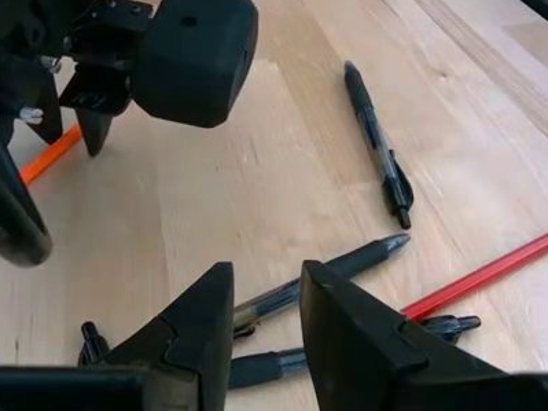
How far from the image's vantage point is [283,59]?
323 millimetres

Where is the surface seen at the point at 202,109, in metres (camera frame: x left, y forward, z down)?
(0.028, 0.168, -0.037)

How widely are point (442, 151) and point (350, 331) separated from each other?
0.723 ft

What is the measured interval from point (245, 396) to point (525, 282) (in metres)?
0.139

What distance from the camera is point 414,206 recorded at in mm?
241

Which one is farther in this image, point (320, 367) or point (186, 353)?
point (320, 367)

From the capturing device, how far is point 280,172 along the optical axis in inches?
9.86

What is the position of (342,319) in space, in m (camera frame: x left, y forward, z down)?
(-0.011, 0.077, 0.019)

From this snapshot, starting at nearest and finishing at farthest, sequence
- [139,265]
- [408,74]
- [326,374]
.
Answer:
[326,374] < [139,265] < [408,74]

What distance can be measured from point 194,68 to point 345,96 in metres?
0.160

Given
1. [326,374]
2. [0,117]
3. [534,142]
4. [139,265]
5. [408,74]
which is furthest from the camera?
[408,74]

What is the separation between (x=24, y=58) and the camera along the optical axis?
13.3cm

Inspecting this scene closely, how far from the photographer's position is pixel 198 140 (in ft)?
0.862

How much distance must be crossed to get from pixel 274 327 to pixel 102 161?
0.448 feet

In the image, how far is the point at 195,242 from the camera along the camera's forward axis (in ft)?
0.708

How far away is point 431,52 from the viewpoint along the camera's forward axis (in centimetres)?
33.9

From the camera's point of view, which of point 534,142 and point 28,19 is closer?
point 28,19

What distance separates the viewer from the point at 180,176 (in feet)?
0.797

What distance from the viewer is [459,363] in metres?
0.063

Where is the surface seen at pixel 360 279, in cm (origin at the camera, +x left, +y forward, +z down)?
(-3.9, 21.0, 3.4)

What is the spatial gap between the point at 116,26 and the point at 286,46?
183 millimetres

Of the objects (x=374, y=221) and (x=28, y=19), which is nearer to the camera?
(x=28, y=19)
